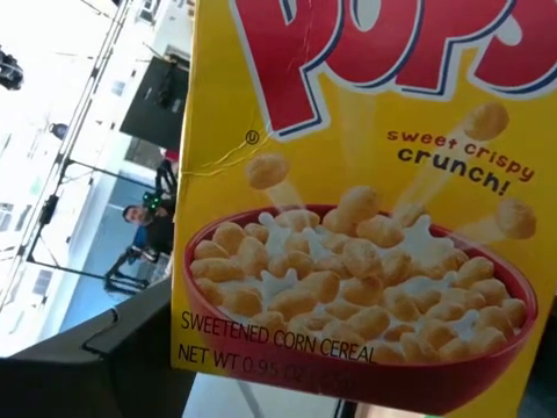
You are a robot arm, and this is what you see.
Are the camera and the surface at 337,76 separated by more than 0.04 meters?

yep

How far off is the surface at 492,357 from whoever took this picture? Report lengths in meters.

~0.065 meters

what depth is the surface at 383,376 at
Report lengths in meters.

~0.069 meters

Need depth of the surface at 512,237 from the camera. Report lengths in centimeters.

~6.3 centimeters

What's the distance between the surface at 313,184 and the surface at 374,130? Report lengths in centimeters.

~1.4 centimeters

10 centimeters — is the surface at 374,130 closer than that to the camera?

yep

